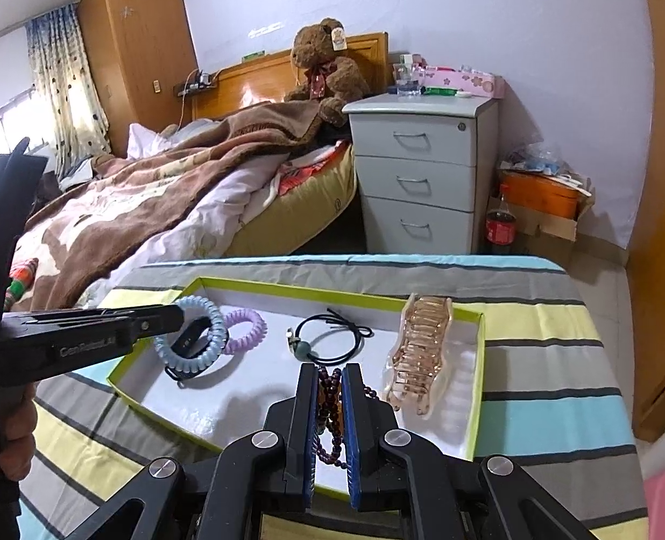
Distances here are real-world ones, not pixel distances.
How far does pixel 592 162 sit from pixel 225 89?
6.242ft

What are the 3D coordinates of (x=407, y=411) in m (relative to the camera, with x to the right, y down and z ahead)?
(0.051, 0.095, 0.205)

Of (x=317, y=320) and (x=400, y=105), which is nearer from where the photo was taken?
(x=317, y=320)

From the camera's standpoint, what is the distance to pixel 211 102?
1.813 metres

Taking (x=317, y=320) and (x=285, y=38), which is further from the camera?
(x=285, y=38)

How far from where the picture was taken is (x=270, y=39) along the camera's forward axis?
145.1 cm

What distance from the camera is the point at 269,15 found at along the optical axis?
136.1cm

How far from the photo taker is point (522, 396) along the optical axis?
0.646 ft

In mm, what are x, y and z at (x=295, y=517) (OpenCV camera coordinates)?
(-21, 147, 156)

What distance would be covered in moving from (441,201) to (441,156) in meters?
0.138

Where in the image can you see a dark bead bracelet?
(333, 414)

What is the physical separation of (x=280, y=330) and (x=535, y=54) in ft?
4.142

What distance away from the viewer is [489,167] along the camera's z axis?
962mm

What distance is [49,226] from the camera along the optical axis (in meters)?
0.906

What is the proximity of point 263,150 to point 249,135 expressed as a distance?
150mm

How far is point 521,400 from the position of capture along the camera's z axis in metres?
0.195

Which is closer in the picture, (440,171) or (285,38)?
(440,171)

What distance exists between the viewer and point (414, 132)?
849mm
